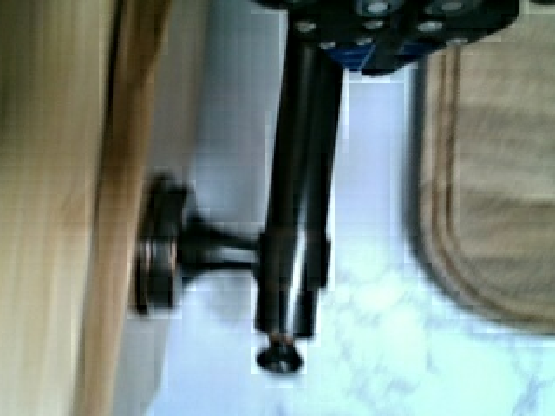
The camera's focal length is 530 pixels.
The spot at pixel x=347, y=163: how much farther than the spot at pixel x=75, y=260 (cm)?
13.5 centimeters.
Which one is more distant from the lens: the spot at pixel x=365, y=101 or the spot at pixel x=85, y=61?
The spot at pixel x=365, y=101.
